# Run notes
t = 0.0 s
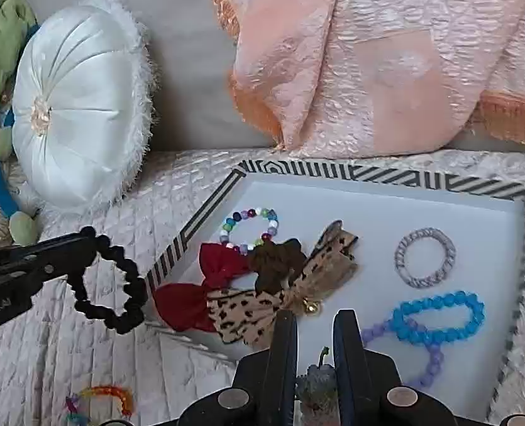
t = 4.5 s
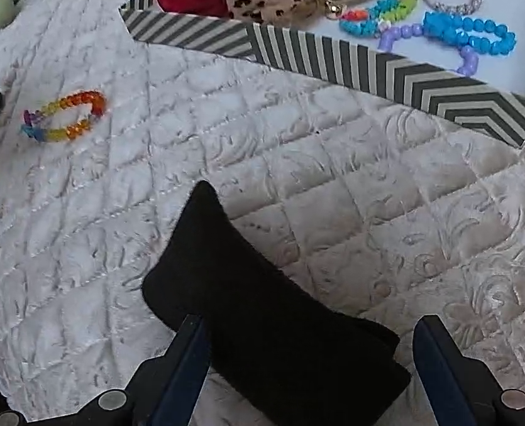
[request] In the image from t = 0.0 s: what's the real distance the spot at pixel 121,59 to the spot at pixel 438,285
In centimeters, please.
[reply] Taking depth into account, the spot at pixel 121,59 and the spot at pixel 438,285 are 52.3 centimeters apart.
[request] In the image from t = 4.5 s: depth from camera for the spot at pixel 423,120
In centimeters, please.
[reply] The camera is separated from the spot at pixel 423,120 by 20.5 centimeters.
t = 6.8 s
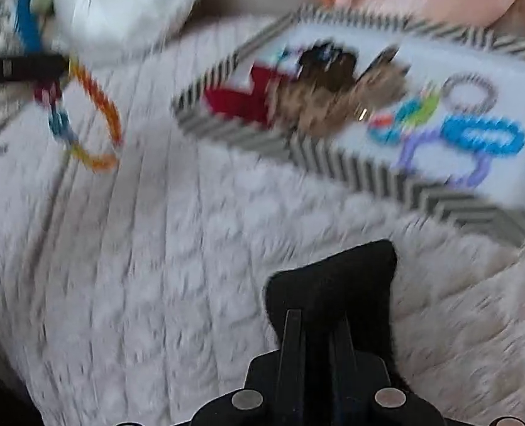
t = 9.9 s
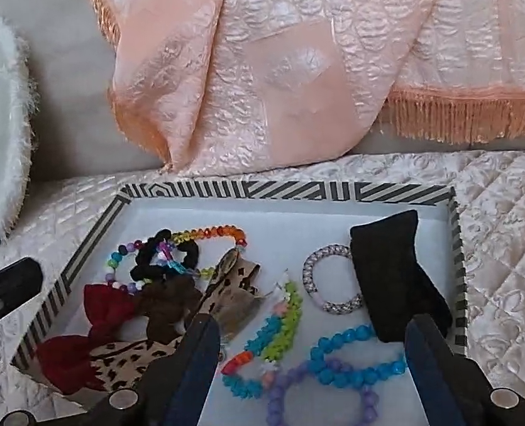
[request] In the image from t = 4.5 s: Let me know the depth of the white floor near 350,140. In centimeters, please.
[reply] Along the camera's viewing axis, the white floor near 350,140 is 20.7 centimeters out.
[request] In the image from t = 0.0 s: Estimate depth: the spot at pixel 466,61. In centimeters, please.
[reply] The spot at pixel 466,61 appears at a camera distance of 31.6 centimeters.
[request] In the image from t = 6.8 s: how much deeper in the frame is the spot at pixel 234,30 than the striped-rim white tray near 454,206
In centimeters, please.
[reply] The distance from the camera to the spot at pixel 234,30 minus the distance to the striped-rim white tray near 454,206 comes out to 35.1 centimeters.
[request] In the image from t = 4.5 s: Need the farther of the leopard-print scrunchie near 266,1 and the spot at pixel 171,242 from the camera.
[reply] Checking the leopard-print scrunchie near 266,1 against the spot at pixel 171,242, the farther from the camera turns out to be the leopard-print scrunchie near 266,1.
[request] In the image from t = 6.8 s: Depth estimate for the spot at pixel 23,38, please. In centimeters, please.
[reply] The camera sees the spot at pixel 23,38 at a depth of 62.4 centimeters.
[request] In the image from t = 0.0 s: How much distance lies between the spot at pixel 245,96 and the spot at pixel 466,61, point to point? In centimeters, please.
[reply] Going straight from the spot at pixel 245,96 to the spot at pixel 466,61 covers 27.6 centimeters.
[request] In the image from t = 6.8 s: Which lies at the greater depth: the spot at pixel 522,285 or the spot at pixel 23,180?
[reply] Looking at the spot at pixel 522,285 and the spot at pixel 23,180, the one further back is the spot at pixel 23,180.
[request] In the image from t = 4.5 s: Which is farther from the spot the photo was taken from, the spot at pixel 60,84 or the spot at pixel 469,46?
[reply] Comparing the spot at pixel 469,46 and the spot at pixel 60,84, the more distant object is the spot at pixel 60,84.
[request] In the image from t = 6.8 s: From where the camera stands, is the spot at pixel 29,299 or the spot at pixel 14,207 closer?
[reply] When the spot at pixel 29,299 and the spot at pixel 14,207 are compared by distance to the camera, the closer is the spot at pixel 29,299.
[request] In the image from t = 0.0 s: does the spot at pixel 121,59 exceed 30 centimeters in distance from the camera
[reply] yes
